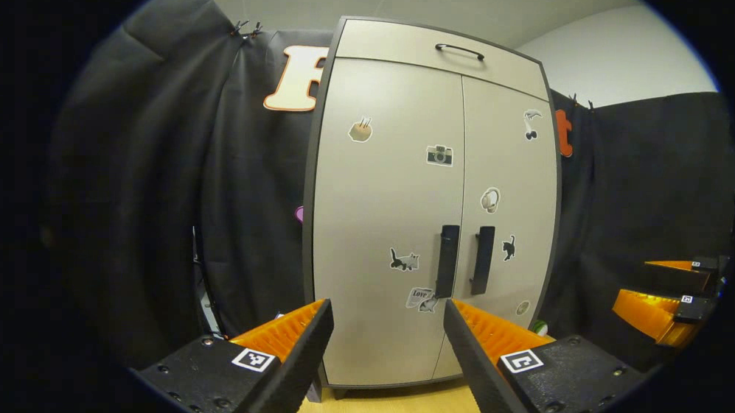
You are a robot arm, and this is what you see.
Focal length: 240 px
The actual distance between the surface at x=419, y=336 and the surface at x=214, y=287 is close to 65.9 centimetres.
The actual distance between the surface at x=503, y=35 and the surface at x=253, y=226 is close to 248.0 centimetres.
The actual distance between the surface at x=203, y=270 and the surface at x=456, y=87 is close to 89.1 centimetres.
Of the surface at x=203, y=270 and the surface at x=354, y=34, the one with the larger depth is the surface at x=203, y=270.
